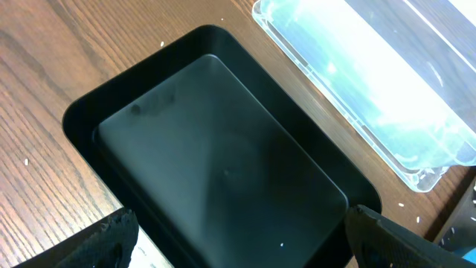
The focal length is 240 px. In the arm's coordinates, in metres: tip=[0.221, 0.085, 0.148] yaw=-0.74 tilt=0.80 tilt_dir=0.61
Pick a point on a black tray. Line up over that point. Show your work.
Black tray: at (210, 155)
Spot straight below the gripper: (203, 215)
Offset right in the image ≈ 0.004 m
Offset up in the image ≈ 0.061 m
Image right, in the arm's axes = (cos(yaw), sin(yaw)) = (cos(-0.74), sin(-0.74)) = (0.738, -0.674)
Image up, in the arm's axes = (-sin(yaw), cos(yaw)) = (0.674, 0.738)
Move = offset right × image right + offset up × image up = 0.004 × (0.738, -0.674) + 0.061 × (0.674, 0.738) = (0.044, 0.042) m
Goal = tip + move = (0.221, 0.085) + (0.044, 0.042) = (0.265, 0.127) m
Distance to move = √(0.044² + 0.042²) = 0.061 m
Lined up to begin with (within 0.02 m)? 0.061 ≥ 0.02, so no
